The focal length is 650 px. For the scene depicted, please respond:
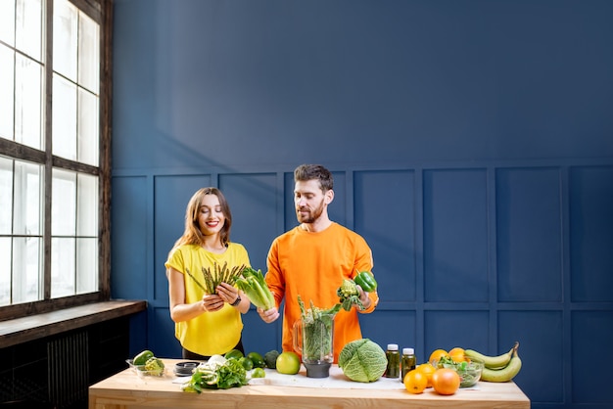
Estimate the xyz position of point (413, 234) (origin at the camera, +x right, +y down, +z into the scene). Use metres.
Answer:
(0.83, 0.23, 4.99)

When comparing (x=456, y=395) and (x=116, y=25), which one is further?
(x=116, y=25)

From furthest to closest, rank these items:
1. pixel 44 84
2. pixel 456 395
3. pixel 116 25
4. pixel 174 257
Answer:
1. pixel 116 25
2. pixel 44 84
3. pixel 174 257
4. pixel 456 395

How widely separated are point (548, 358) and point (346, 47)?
285cm

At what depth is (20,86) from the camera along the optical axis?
4176 millimetres

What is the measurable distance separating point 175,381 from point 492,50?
3.57 metres

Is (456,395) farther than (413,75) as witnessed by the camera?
No

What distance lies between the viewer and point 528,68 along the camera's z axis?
4957mm

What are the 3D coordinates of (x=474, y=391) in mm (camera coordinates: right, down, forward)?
(659, 735, 2541)

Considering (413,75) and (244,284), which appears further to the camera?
(413,75)

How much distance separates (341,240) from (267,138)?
2.08m

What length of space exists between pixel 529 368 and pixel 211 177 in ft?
9.37

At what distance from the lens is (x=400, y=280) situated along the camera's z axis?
5.00 meters

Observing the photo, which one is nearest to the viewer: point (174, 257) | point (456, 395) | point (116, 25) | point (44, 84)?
point (456, 395)

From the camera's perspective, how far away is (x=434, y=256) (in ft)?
16.4

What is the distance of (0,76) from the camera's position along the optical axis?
396 centimetres

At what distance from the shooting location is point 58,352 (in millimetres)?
4145

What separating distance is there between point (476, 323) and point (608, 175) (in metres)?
1.48

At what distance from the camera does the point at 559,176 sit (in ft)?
16.0

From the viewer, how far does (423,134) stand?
5012 mm

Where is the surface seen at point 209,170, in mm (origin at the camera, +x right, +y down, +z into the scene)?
(-781, -271, 5191)

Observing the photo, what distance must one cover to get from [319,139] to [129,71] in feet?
5.55

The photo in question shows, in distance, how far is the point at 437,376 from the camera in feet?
8.16
